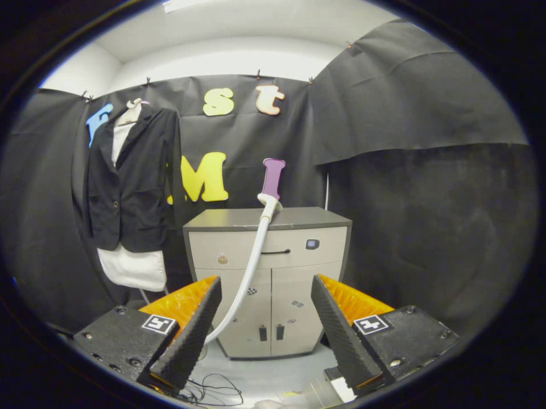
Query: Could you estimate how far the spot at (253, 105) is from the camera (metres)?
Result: Depth: 0.986 m.
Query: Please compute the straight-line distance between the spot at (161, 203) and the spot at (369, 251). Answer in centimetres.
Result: Around 88.1 cm, point to point.
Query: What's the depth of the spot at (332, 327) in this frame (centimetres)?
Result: I'd say 8.3 cm.
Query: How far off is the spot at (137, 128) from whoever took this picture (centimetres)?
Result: About 48.2 cm from the camera.
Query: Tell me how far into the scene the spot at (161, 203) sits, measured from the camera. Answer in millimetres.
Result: Estimated at 539 mm.
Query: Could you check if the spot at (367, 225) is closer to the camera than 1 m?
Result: Yes
